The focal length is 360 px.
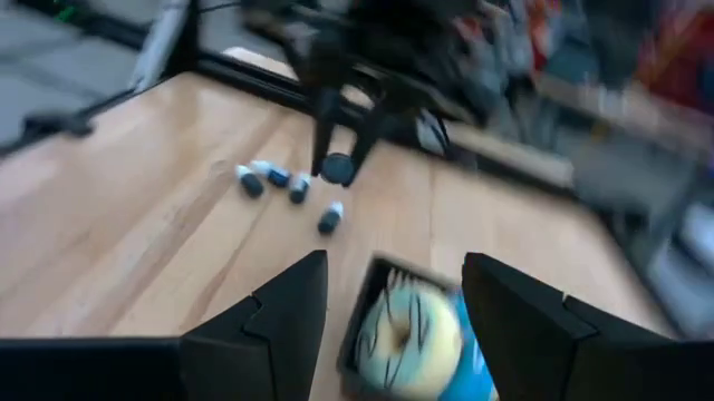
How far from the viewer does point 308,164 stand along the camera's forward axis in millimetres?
460

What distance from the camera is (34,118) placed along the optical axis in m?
0.358

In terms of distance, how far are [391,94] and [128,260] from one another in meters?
0.234

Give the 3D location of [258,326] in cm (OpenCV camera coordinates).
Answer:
(-1.7, 2.1, 6.2)

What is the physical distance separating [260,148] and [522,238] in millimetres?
359

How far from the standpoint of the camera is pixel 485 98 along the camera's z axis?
0.788 feet

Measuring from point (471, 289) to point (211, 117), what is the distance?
1.512 feet

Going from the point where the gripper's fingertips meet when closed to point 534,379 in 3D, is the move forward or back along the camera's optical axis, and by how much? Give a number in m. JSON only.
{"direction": "back", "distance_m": 0.040}

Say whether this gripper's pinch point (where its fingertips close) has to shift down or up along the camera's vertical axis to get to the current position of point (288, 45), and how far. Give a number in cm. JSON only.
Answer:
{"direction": "up", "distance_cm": 12.3}

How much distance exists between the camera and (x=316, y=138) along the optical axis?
23.2 cm

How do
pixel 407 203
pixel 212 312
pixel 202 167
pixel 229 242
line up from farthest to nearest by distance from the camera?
pixel 407 203
pixel 202 167
pixel 229 242
pixel 212 312

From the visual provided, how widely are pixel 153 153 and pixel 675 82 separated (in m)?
3.713

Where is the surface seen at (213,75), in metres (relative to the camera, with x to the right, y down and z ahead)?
(-0.225, -0.198, 0.554)

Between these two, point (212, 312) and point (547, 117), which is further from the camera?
point (547, 117)

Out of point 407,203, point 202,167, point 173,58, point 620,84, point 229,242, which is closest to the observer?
point 229,242

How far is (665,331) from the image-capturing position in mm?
414

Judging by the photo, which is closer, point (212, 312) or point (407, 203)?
point (212, 312)

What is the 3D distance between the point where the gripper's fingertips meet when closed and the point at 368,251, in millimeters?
263

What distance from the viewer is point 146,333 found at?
9.46 inches

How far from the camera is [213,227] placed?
1.084ft

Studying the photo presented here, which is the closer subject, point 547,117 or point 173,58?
point 173,58

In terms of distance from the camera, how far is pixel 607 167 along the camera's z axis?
3.160 meters

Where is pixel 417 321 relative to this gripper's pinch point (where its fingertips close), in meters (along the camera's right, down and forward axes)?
(0.027, 0.058, 0.126)

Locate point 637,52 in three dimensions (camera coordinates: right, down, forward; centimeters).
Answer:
(174.6, -94.9, 225.4)

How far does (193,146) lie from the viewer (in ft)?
1.361

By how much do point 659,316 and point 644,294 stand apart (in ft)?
0.121

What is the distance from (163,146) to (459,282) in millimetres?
352
